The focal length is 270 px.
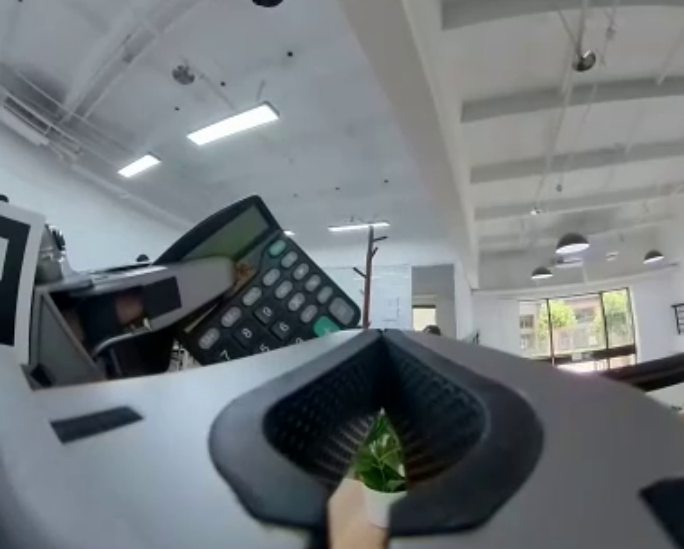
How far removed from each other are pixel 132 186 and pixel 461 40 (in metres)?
6.925

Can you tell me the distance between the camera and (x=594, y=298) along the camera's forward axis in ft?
18.603

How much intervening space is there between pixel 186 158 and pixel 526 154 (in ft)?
20.051

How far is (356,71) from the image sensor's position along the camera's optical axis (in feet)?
8.015

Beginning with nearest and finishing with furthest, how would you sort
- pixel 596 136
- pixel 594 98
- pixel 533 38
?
pixel 533 38 → pixel 594 98 → pixel 596 136

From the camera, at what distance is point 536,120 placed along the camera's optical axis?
105.33 inches

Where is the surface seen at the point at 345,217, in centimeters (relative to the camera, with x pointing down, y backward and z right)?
(-136.3, -658.3, 7.4)

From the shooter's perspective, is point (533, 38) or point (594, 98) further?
point (594, 98)

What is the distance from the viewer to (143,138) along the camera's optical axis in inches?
160.95

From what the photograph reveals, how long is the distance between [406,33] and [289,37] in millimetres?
2149

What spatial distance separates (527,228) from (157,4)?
748.7 cm

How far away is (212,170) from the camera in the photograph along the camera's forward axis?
505.7cm

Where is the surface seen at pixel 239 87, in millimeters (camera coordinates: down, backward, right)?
(-2239, -2847, -1382)

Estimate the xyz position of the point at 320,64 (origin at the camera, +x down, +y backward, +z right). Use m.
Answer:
(-2.227, -2.399, -0.306)

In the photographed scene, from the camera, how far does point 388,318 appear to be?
19.019 feet

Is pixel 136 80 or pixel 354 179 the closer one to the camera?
pixel 136 80

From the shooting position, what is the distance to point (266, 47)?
222.3 cm

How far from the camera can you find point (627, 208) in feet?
13.450

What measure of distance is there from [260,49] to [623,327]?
961.6cm

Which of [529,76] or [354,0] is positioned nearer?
[354,0]

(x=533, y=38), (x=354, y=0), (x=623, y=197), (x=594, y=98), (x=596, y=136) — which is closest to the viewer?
(x=354, y=0)

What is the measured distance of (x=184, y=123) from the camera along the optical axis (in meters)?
3.641

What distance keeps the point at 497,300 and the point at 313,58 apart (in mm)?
6849
